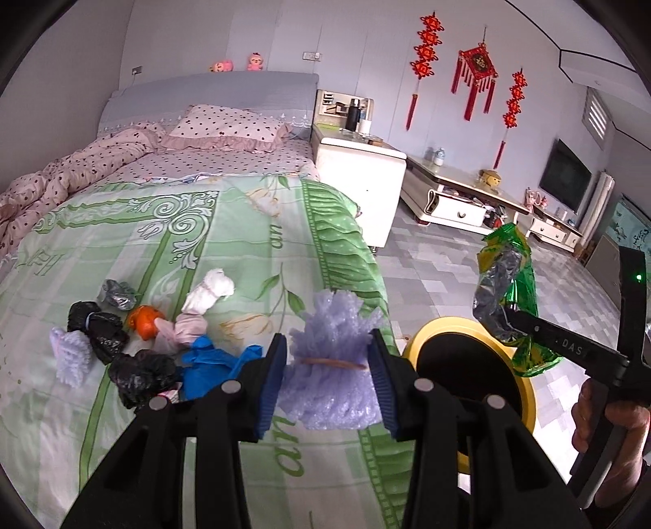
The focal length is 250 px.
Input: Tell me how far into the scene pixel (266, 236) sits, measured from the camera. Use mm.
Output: 461 mm
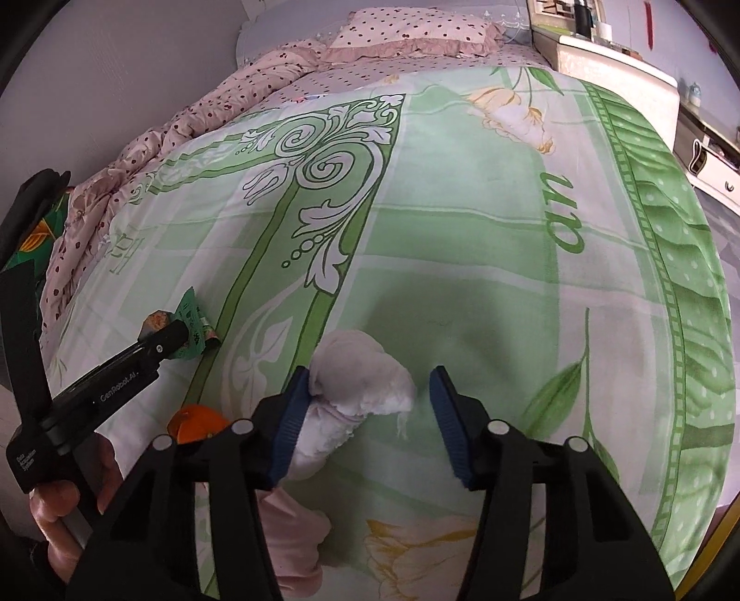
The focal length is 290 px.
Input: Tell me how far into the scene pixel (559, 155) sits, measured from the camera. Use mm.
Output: 169 mm
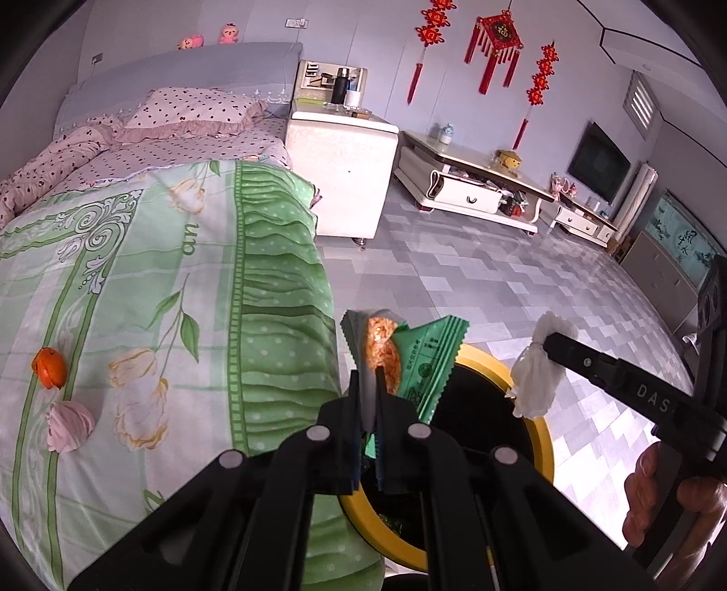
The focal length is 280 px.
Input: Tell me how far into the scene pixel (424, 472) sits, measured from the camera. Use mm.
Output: 66 mm
